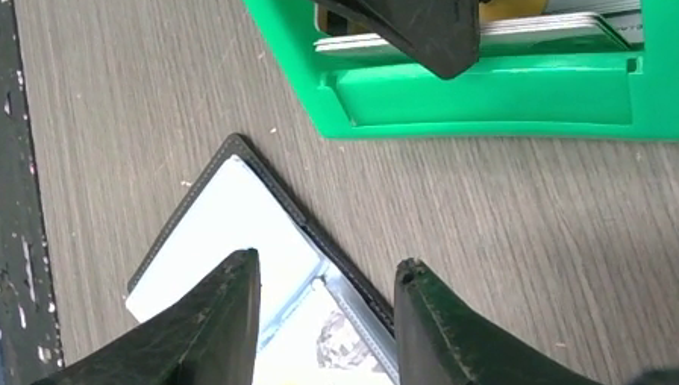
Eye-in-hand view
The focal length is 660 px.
Which one is closer up, the surface at x=117, y=0 or the holder at x=203, y=229?
Answer: the holder at x=203, y=229
is the surface at x=115, y=61 further away than 0.2 meters from cam
True or false?
Answer: true
distance from camera to the white VIP card at x=332, y=381? In m, please.
Answer: about 0.244 meters
